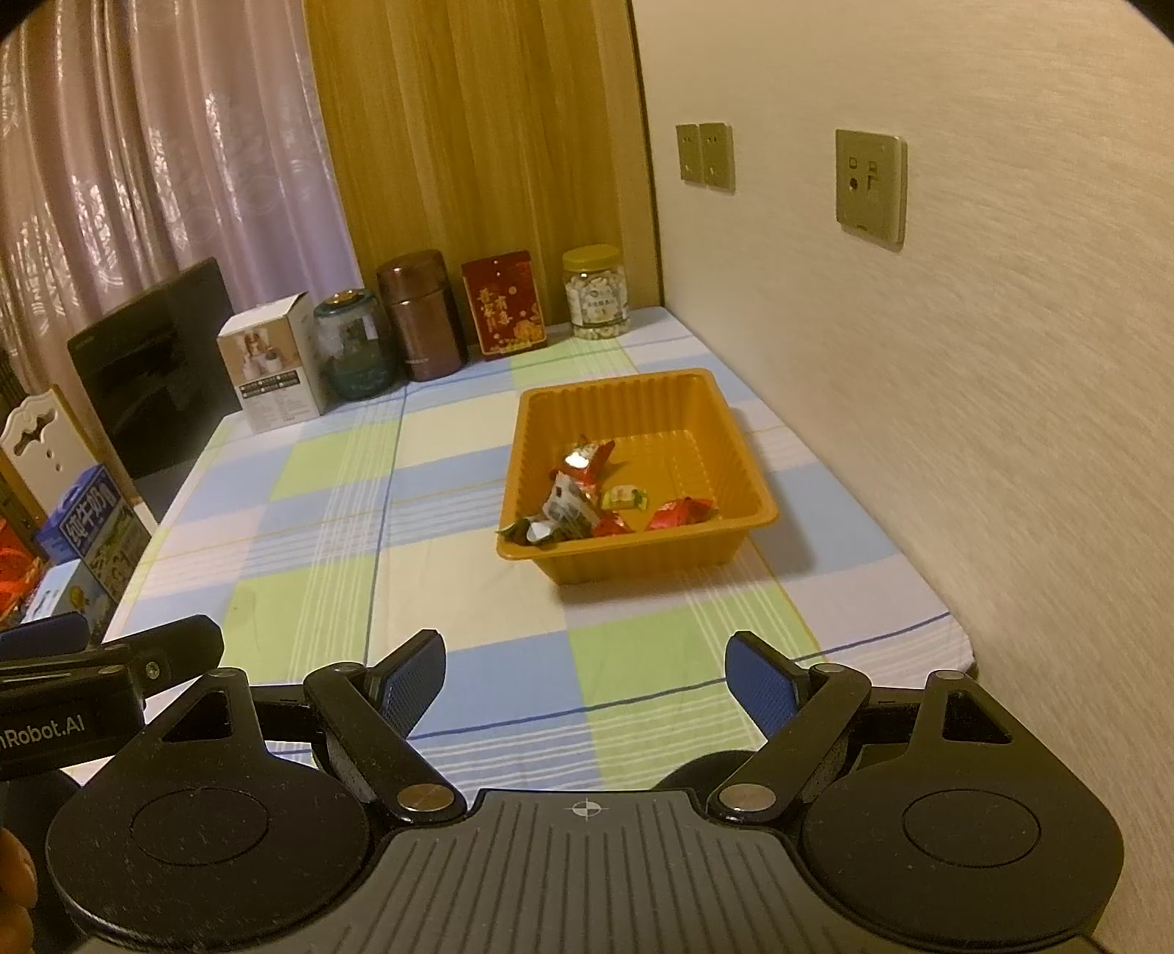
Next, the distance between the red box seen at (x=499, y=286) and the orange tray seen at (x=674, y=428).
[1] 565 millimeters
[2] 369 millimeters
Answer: [2] 369 millimeters
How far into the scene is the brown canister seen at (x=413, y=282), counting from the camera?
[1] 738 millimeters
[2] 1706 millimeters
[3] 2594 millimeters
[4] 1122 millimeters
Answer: [1] 738 millimeters
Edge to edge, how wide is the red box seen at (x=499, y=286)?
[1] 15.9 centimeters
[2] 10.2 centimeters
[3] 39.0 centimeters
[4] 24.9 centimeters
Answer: [2] 10.2 centimeters
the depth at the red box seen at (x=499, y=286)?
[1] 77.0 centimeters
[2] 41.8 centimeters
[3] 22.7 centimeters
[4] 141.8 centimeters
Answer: [1] 77.0 centimeters
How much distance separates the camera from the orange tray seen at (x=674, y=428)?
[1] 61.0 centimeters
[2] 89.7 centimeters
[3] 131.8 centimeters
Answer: [1] 61.0 centimeters
